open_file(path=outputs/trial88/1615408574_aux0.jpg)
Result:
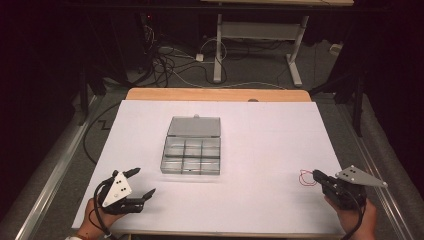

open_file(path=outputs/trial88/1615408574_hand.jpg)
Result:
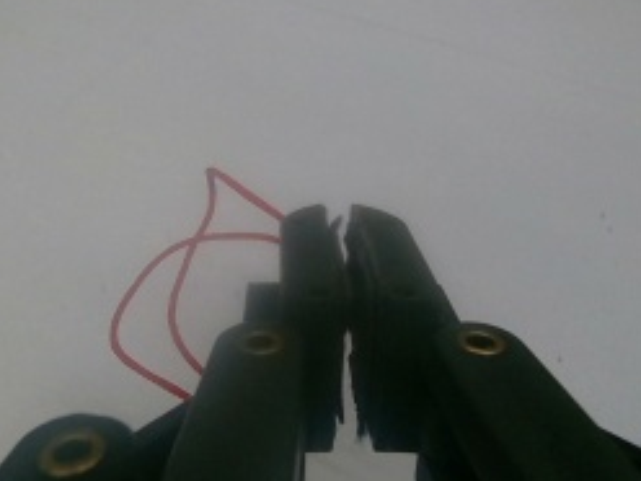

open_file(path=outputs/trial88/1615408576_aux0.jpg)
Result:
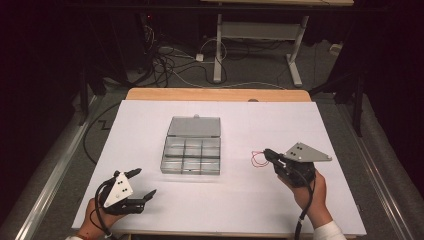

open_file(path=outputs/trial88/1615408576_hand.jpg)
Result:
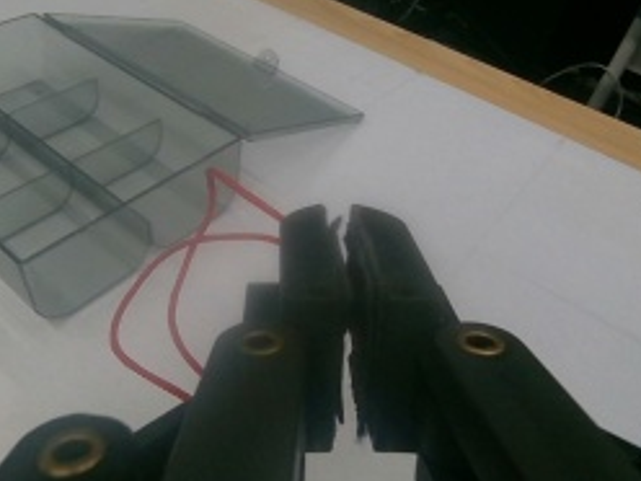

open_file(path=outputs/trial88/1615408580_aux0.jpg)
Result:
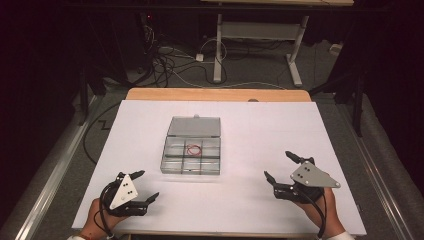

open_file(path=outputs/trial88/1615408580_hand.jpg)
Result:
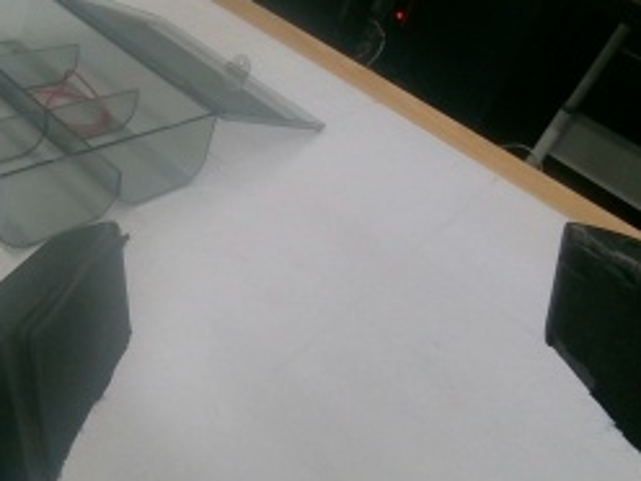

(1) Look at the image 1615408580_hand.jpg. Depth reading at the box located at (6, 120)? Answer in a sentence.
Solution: The picture puts the box located at (6, 120) at a depth of 28.8cm.
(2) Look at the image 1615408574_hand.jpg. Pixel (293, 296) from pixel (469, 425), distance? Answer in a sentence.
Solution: The segment joining pixel (293, 296) and pixel (469, 425) has a length of 3.0cm.
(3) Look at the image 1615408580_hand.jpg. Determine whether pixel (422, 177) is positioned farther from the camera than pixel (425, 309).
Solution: yes
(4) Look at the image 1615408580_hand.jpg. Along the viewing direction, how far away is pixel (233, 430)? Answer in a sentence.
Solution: Pixel (233, 430) appears at a camera distance of 21.0cm.
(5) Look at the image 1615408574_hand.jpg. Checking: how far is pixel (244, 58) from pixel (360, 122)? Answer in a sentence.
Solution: Pixel (244, 58) and pixel (360, 122) are 7.0cm apart.
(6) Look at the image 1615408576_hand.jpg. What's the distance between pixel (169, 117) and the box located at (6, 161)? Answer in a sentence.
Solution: Taking depth into account, pixel (169, 117) and the box located at (6, 161) are 9.4cm apart.
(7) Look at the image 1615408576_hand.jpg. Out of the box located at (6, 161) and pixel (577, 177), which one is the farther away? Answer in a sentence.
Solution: Between the box located at (6, 161) and pixel (577, 177), the one lying at greater depth is pixel (577, 177).
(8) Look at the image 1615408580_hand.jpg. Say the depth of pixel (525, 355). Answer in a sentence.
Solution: Pixel (525, 355) sits 29.7cm from the camera.
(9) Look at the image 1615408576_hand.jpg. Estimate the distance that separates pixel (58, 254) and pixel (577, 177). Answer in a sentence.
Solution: Going straight from pixel (58, 254) to pixel (577, 177) covers 31.4cm.
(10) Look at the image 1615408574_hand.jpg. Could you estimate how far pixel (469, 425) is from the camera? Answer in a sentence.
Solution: The depth of pixel (469, 425) is 6.2cm.
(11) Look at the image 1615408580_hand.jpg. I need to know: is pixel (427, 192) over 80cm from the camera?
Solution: no
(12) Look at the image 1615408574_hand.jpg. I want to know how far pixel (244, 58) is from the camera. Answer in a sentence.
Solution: In camera coordinates, pixel (244, 58) has a depth of 27.1cm.
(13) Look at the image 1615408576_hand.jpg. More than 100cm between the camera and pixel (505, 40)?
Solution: yes
